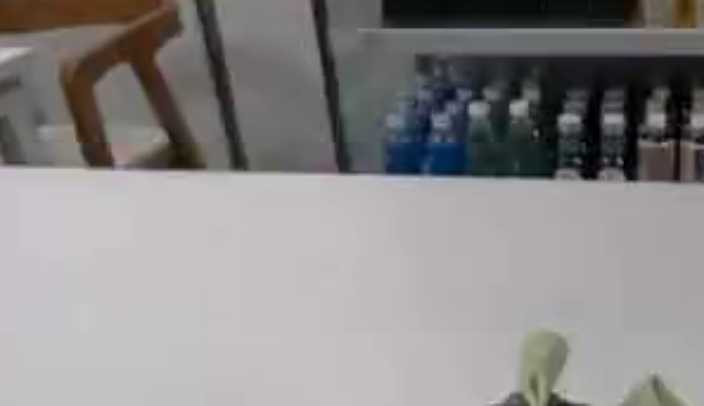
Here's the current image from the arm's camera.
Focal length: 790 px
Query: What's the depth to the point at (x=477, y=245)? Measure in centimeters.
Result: It's about 47.2 cm away.
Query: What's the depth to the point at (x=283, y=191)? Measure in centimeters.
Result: It's about 59.3 cm away.
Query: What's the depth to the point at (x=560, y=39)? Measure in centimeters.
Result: It's about 118.1 cm away.
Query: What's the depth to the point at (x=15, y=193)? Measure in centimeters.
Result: It's about 66.1 cm away.
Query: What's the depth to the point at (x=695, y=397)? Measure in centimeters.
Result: It's about 31.7 cm away.
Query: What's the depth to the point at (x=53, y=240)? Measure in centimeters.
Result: It's about 57.1 cm away.
